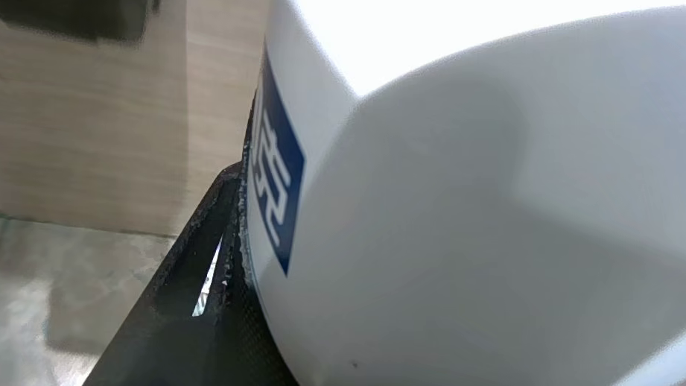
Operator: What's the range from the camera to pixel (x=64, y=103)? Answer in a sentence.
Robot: It's roughly 36.2 centimetres from the lens.
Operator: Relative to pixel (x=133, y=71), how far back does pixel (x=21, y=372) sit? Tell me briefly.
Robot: Something like 8.1 centimetres.
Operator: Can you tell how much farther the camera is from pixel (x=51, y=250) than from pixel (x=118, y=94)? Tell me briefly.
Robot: Close to 13.4 centimetres.
